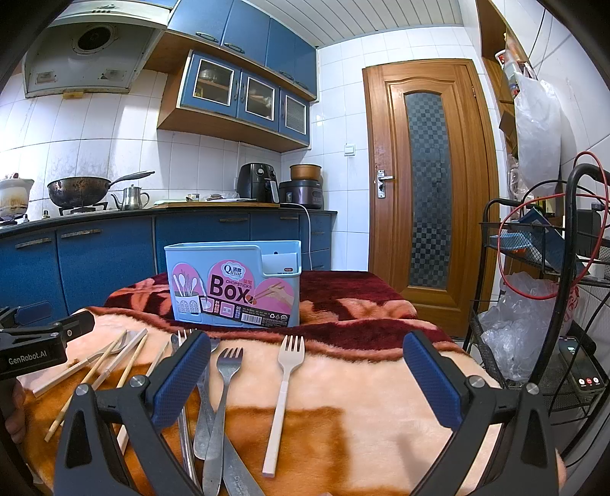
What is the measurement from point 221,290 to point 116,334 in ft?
0.533

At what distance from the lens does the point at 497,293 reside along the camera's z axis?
1.029 meters

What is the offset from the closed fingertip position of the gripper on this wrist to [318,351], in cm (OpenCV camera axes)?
(1.3, 5.4, 10.5)

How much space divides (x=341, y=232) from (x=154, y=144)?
1.387m

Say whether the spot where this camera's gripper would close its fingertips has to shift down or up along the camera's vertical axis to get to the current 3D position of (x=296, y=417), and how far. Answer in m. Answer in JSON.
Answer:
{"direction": "down", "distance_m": 0.072}

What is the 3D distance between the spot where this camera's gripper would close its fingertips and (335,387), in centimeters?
8.4

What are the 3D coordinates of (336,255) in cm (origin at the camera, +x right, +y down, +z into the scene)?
(22.7, -7.3, 172.4)

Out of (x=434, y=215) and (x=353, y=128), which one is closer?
(x=434, y=215)

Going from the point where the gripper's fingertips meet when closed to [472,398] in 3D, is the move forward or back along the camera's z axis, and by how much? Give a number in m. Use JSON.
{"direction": "back", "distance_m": 0.077}

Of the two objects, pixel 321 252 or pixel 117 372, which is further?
pixel 321 252

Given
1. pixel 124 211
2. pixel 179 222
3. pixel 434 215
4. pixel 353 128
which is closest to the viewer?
pixel 124 211

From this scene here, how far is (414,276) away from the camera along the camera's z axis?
1364mm

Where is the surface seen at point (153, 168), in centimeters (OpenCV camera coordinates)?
(-86.2, -54.5, 104.0)

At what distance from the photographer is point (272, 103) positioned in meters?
1.291

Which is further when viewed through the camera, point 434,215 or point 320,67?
point 320,67

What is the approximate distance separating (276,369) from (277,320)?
0.098 meters

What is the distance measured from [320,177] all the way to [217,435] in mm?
1660

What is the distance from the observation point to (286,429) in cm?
13.0

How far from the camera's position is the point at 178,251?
10.93 inches

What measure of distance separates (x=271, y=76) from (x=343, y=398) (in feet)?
5.649

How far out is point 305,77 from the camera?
1391 millimetres

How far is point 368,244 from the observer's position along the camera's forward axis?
1.566 metres

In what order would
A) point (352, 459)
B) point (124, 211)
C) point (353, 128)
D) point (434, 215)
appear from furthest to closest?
point (353, 128) > point (434, 215) > point (124, 211) > point (352, 459)

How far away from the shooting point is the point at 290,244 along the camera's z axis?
1.099 ft

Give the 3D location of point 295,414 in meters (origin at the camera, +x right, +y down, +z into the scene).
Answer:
(-0.007, 0.109, 0.145)

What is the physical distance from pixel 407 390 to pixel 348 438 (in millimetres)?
72

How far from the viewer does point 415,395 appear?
0.506 ft
